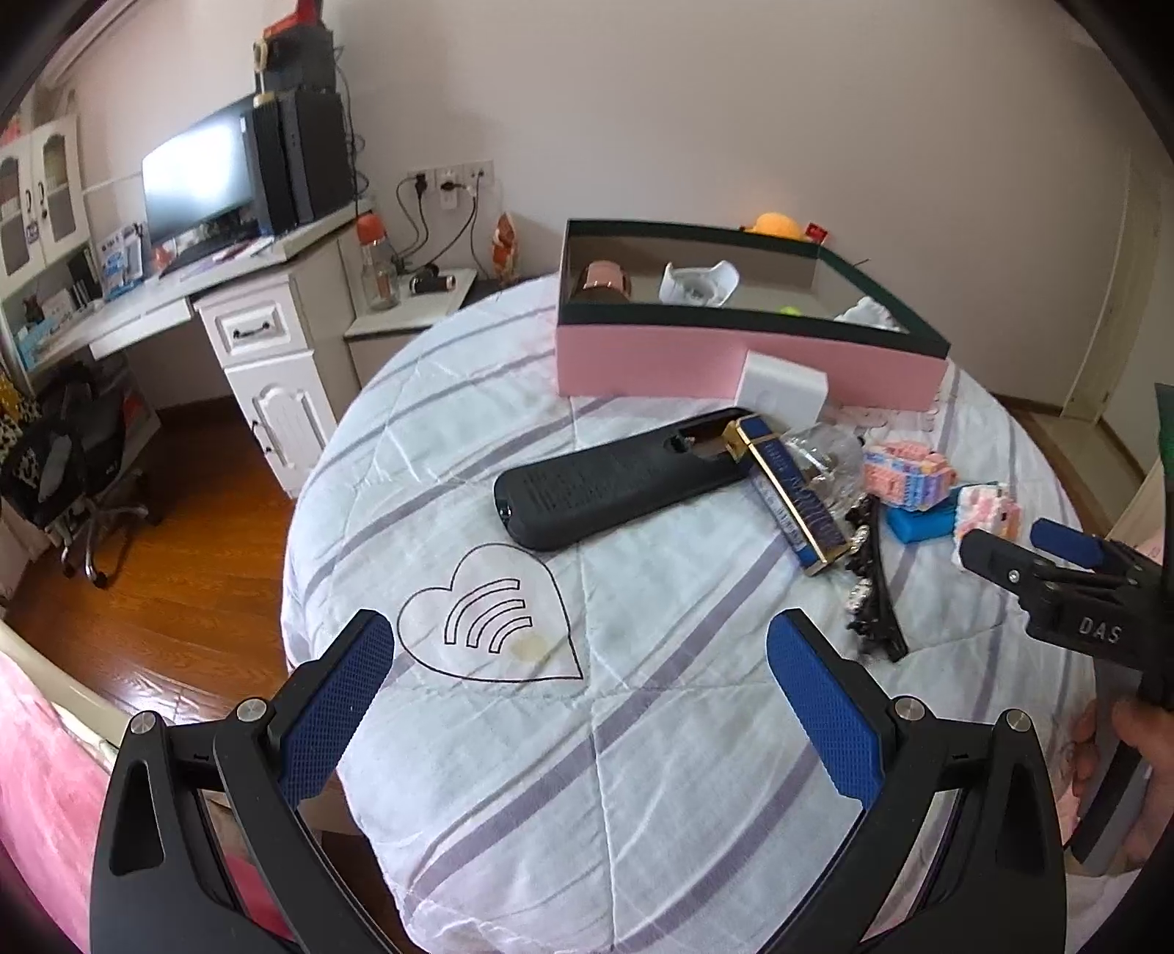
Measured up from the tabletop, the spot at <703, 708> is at 0.000 m.
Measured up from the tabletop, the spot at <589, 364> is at 0.018 m.
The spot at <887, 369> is 0.029 m above the tabletop.
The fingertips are 0.030 m off the tabletop.
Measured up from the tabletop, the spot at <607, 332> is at 0.038 m.
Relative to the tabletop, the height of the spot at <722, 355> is 0.027 m.
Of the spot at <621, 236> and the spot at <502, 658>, the spot at <502, 658> is lower.
